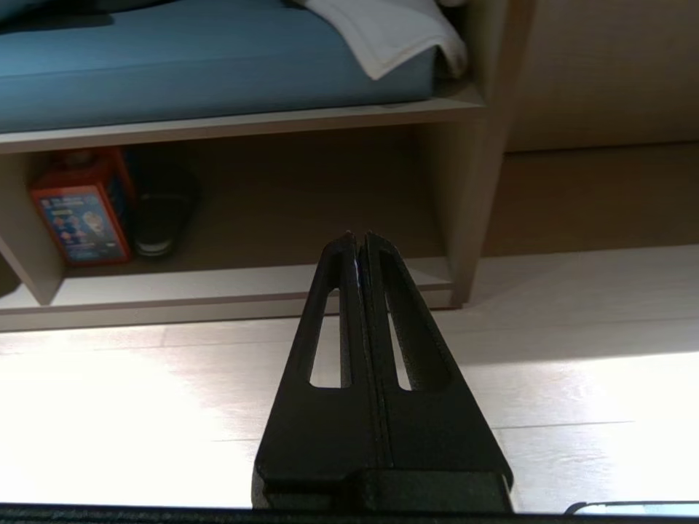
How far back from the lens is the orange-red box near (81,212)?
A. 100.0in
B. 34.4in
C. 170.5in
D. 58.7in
B
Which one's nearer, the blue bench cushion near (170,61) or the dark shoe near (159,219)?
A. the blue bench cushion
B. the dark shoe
A
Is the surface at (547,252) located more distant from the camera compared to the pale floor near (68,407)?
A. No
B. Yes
B
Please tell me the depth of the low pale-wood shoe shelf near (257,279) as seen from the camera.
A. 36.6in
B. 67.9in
A
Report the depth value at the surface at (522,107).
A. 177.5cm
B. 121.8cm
B
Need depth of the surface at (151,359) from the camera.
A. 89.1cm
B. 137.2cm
A
